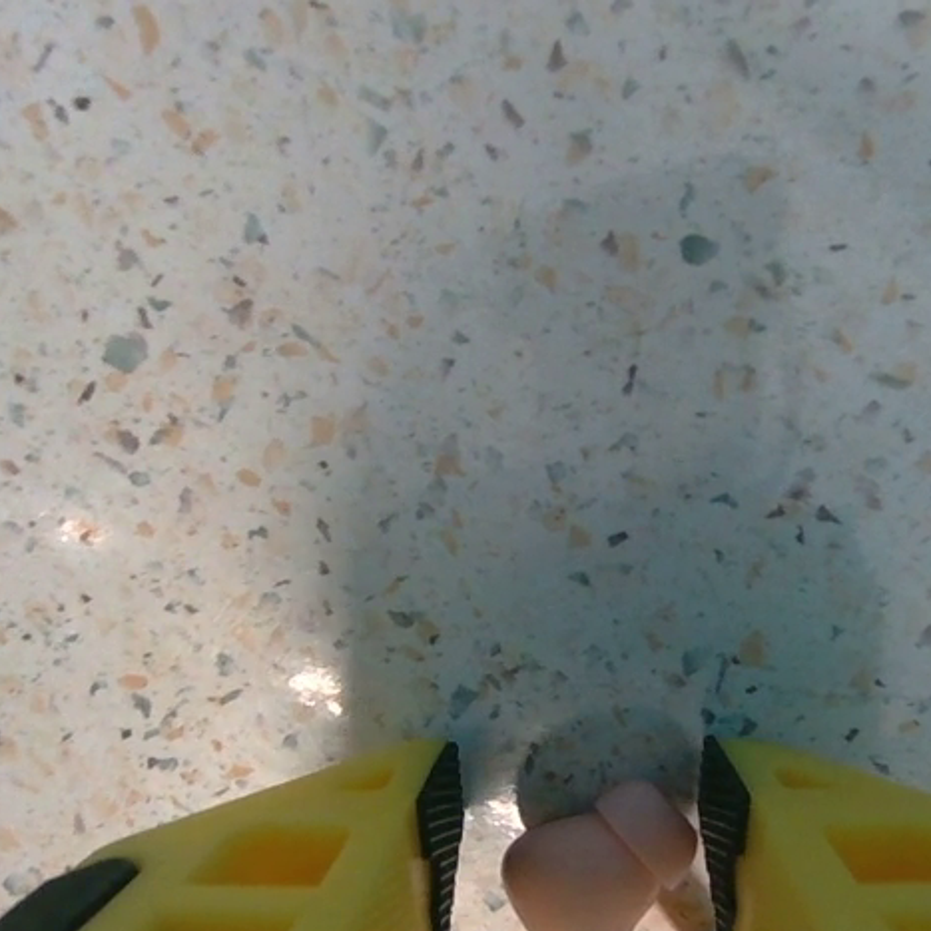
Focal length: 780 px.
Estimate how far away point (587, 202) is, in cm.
7.8
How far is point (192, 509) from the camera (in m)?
0.089
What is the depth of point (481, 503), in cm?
8.7
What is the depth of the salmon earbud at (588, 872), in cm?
8.8
